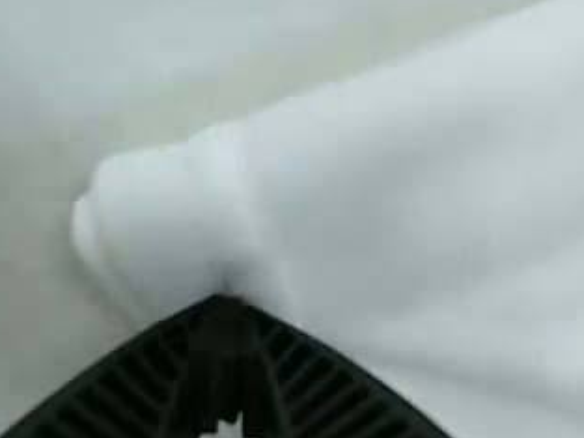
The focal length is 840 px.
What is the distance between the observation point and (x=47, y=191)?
0.425 feet

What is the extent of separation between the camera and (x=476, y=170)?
0.134 m

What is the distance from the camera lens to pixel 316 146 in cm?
12.9

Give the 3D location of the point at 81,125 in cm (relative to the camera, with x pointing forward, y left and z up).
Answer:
(12.7, 3.2, 1.4)

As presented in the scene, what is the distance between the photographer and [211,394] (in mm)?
116

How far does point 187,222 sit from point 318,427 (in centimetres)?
4.2

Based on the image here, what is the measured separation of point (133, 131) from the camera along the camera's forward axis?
13.0cm

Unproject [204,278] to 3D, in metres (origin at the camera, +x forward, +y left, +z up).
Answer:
(0.133, 0.014, -0.009)

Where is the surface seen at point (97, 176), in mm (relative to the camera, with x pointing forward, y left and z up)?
(130, 30, 7)

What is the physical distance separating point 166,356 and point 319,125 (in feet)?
0.137

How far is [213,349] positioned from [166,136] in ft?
0.116

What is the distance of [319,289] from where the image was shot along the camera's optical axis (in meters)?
0.138

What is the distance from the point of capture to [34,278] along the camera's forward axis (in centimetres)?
13.3

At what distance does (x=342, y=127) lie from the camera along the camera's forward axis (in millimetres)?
129

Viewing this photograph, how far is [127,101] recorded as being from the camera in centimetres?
12.8

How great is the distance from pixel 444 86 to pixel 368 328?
0.140 feet

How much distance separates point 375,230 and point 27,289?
0.185 feet
